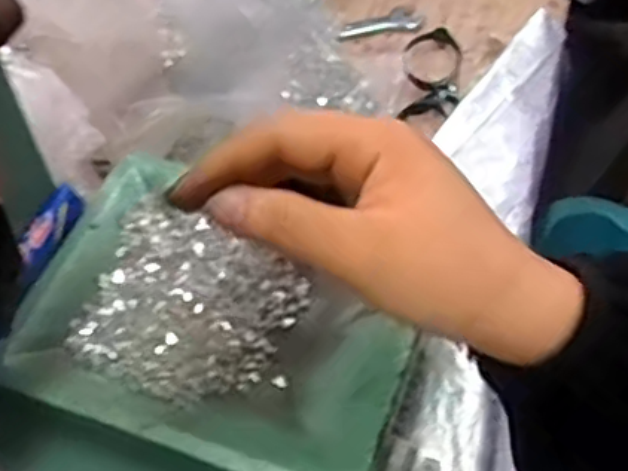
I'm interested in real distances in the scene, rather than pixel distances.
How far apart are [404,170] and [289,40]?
37.4 centimetres

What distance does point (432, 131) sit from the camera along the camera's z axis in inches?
24.03

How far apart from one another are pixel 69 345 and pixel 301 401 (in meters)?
0.121

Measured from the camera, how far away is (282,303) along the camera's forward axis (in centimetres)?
43.1

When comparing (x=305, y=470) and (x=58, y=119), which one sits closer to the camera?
(x=305, y=470)

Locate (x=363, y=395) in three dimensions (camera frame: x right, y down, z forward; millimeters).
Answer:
(24, 76, 393)

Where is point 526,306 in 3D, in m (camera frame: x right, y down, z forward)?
(0.076, 0.026, 0.297)

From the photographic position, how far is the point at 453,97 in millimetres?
623

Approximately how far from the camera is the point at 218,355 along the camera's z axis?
0.416 m

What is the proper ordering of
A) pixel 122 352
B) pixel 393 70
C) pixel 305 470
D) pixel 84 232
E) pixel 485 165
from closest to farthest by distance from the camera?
pixel 305 470 < pixel 122 352 < pixel 84 232 < pixel 485 165 < pixel 393 70

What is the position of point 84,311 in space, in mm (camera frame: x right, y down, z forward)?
(-119, 39, 430)

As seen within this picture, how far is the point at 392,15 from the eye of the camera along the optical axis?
0.711m

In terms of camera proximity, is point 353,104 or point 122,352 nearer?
point 122,352

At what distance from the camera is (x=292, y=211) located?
29.8 centimetres

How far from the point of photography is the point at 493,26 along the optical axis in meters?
0.720

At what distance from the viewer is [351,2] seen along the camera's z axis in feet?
2.376

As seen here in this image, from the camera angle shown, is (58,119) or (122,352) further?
(58,119)

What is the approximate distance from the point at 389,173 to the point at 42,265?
21.7 cm

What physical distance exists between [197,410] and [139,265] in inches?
3.63

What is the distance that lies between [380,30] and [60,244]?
36.2 centimetres

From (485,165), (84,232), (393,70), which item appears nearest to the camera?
(84,232)

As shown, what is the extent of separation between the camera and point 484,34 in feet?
2.334
